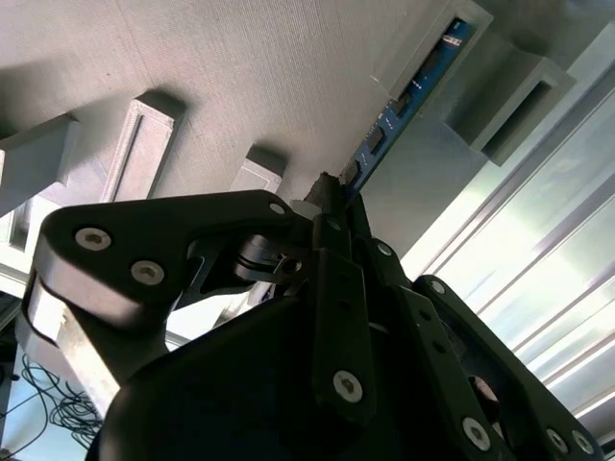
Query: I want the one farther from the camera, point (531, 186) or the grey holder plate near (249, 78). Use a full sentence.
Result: Out of point (531, 186) and the grey holder plate near (249, 78), the one further from the camera is point (531, 186).
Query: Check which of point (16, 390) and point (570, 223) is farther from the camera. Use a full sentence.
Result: Between point (16, 390) and point (570, 223), the object deeper in the scene is point (16, 390).
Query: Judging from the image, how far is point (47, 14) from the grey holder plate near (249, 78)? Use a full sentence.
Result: The vector from point (47, 14) to the grey holder plate near (249, 78) has a length of 7.7 cm.
